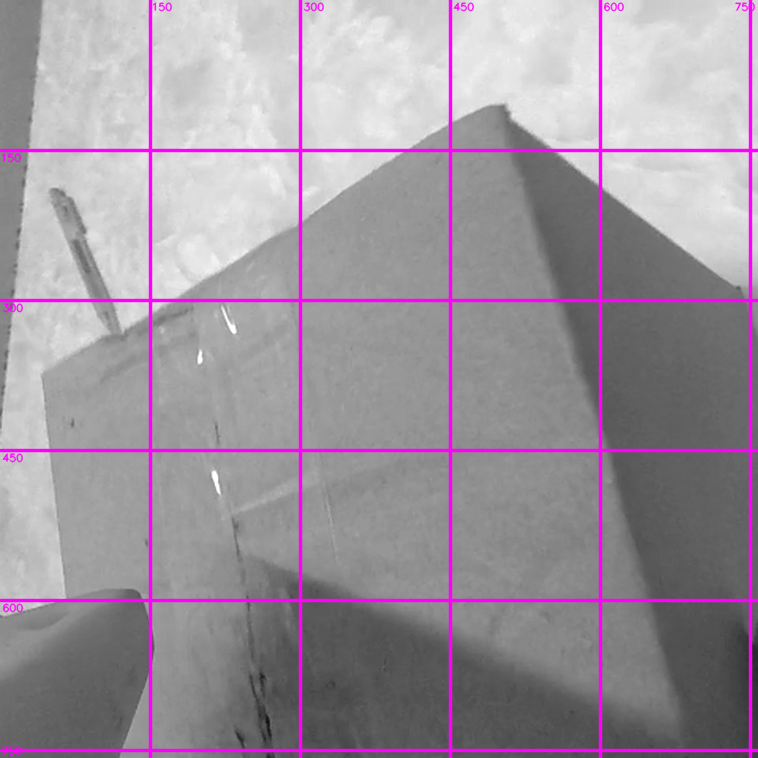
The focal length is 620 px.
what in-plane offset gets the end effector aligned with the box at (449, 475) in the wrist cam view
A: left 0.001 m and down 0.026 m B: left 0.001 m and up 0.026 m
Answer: B: left 0.001 m and up 0.026 m
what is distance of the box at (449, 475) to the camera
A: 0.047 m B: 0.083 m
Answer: B: 0.083 m
